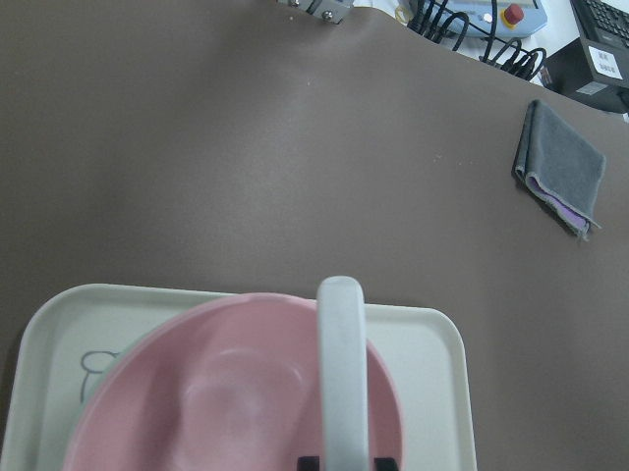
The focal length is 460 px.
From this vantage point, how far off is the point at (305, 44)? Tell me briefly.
From the viewpoint of this photo, the point at (305, 44) is 39.1 cm away.
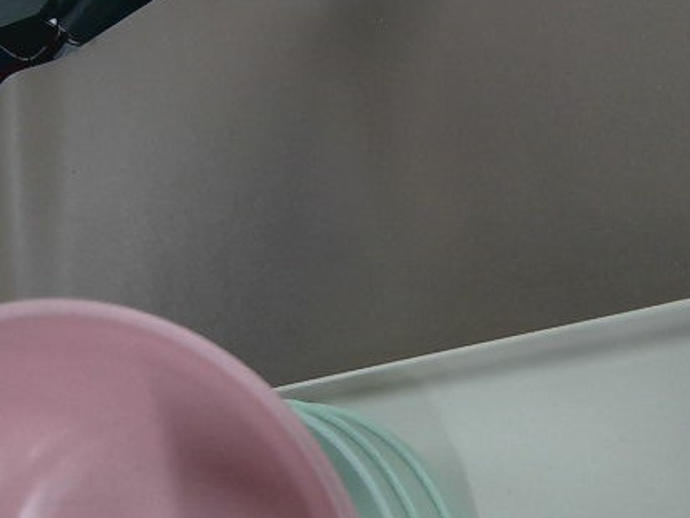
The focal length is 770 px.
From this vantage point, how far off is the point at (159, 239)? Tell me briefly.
From the viewpoint of this photo, the point at (159, 239) is 45.1 cm away.
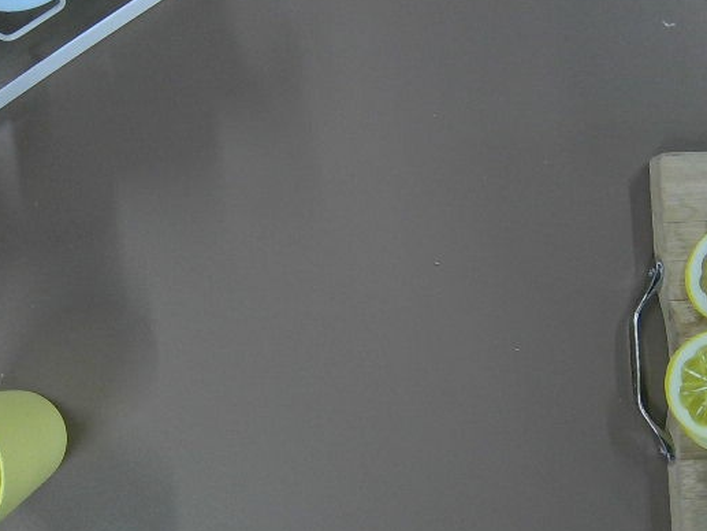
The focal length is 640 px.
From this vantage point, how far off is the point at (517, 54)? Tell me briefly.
From the viewpoint of this photo, the point at (517, 54) is 37.6 cm away.
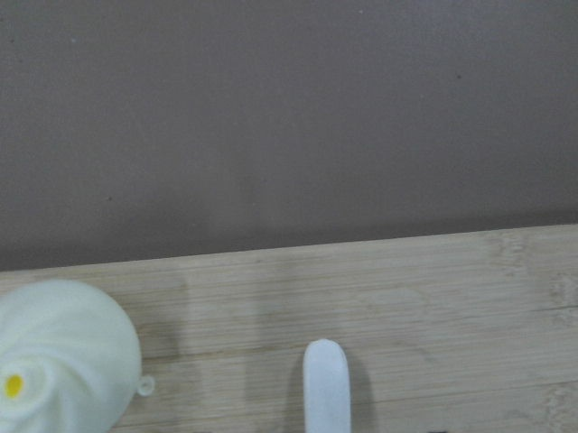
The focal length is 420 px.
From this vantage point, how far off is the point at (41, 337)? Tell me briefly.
From the viewpoint of this photo, the point at (41, 337) is 12.8 cm away.
